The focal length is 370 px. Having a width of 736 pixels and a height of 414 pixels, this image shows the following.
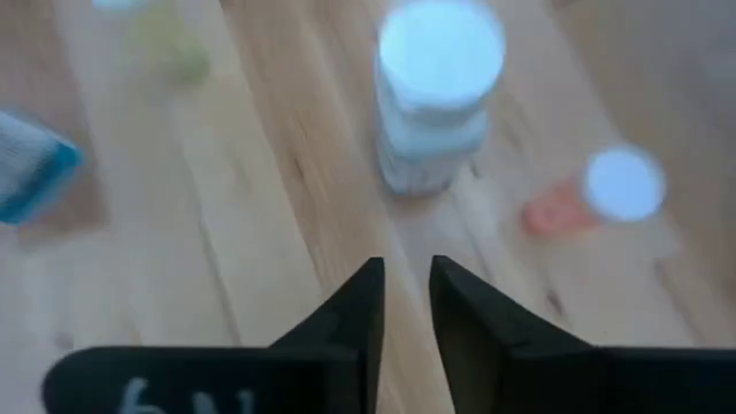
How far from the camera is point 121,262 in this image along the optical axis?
0.19 metres

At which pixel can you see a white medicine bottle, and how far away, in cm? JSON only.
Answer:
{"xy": [441, 94], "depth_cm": 11.4}

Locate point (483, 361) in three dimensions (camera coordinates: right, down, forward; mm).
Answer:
(19, 26, 62)

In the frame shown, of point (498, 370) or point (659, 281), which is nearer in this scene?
point (498, 370)

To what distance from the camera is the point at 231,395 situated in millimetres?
37

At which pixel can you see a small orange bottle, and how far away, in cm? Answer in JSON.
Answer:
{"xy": [598, 196], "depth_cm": 13.0}

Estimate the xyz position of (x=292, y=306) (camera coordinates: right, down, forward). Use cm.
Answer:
(-3.8, 4.7, 18.1)

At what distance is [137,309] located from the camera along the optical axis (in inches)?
7.12

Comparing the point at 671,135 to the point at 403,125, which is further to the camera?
the point at 671,135

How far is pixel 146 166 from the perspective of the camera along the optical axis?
0.645 ft

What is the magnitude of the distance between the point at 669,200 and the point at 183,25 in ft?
0.93

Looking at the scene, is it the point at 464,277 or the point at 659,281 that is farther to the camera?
the point at 659,281

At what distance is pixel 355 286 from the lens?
0.09 m

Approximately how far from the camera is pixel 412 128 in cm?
12.8

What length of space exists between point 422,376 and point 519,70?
6.67 inches

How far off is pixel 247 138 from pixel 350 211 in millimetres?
68

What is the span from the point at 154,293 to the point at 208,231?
0.04m

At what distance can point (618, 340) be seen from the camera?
6.98 inches

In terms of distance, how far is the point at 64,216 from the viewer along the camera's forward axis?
0.19m
